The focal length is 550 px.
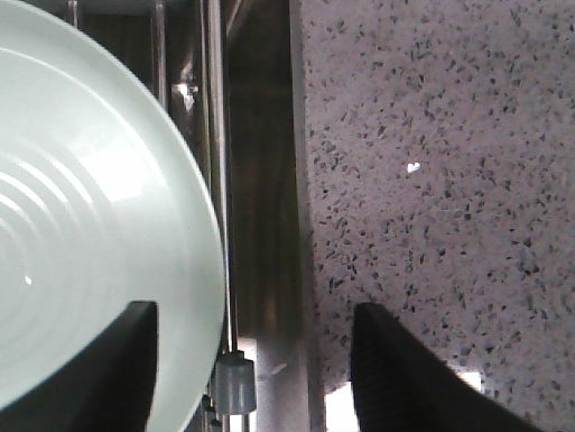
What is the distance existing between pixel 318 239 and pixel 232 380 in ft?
0.161

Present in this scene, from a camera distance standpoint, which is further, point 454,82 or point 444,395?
point 454,82

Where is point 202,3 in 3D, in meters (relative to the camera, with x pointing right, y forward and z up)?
(-0.031, 0.199, 0.077)

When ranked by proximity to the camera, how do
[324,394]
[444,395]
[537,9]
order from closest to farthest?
[444,395] → [324,394] → [537,9]

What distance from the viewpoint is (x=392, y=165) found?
0.560 feet

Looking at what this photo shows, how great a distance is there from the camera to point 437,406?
80 millimetres

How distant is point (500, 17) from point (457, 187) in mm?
58

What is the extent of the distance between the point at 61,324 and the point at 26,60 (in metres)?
0.092

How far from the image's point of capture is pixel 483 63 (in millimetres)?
178

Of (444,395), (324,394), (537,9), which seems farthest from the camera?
(537,9)

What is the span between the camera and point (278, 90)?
0.583 feet

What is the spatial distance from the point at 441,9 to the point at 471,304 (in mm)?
92

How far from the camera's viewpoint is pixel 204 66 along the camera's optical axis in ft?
0.647

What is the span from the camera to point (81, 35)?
18.3cm

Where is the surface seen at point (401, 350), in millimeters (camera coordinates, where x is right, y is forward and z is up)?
(19, 97, -23)

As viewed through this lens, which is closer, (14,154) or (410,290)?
(410,290)

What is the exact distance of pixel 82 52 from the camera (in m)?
0.184

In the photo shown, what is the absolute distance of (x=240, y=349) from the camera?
0.179 meters

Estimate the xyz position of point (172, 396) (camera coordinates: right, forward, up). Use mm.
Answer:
(-37, 176, -57)

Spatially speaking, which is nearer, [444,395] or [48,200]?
[444,395]

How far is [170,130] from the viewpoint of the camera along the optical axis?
0.599ft

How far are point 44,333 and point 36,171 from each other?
0.056m

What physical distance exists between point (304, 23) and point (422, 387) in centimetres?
12.6
